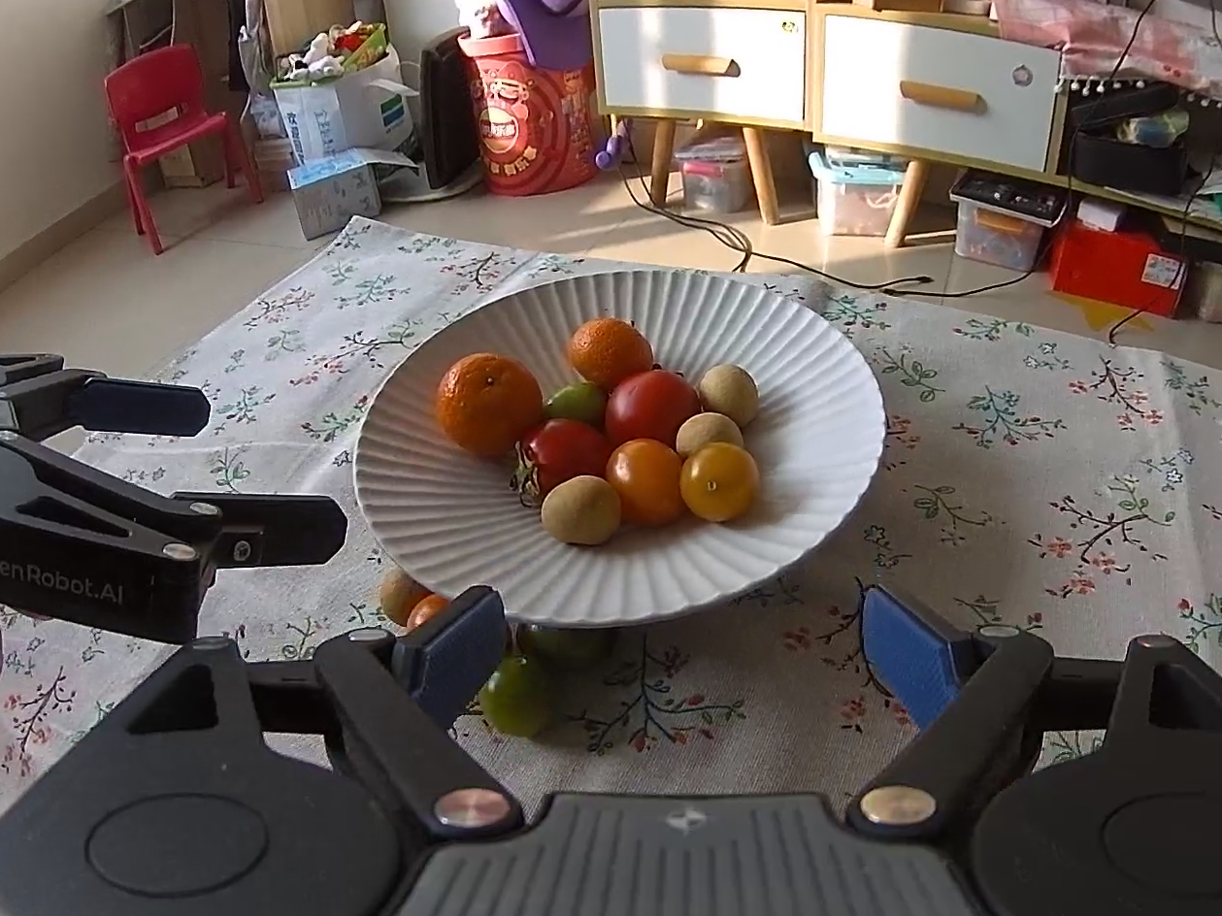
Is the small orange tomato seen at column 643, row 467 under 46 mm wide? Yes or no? Yes
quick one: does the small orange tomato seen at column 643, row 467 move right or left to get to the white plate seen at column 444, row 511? Left
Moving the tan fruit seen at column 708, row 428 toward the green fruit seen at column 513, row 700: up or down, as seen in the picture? Down
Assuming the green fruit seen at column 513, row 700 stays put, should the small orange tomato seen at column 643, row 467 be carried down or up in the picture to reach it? Down
